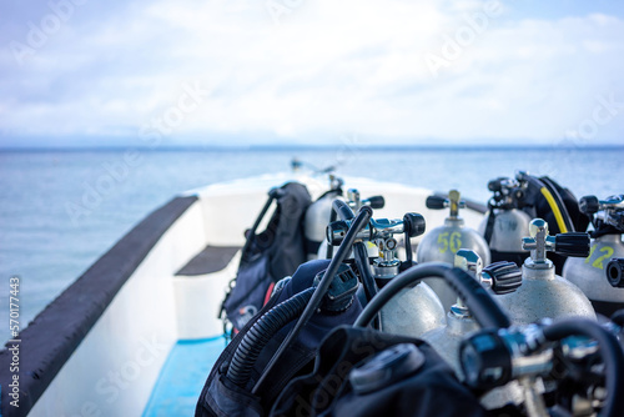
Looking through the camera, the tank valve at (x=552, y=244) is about 1.4 meters away.
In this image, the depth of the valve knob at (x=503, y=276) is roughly 1.2 meters.
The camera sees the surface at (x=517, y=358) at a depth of 0.8 meters.
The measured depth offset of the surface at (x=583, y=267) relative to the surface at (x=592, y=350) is 0.8 meters.
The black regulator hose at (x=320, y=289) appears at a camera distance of 1.2 meters.
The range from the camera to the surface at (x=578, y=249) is 1.3 meters.
